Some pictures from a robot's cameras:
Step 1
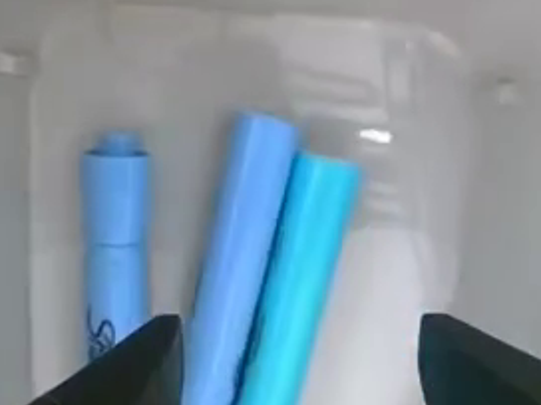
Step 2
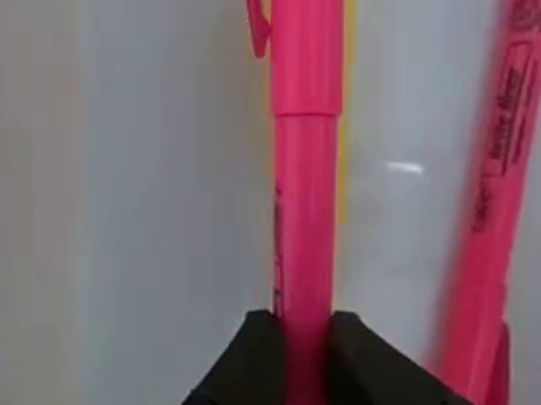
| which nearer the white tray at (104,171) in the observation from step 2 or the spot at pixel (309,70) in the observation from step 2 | the spot at pixel (309,70) in the observation from step 2 |
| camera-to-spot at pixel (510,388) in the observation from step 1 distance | 77 millimeters |
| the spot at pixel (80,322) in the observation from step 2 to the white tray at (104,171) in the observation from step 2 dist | 35 millimeters |
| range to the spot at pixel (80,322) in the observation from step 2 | 143 millimeters |
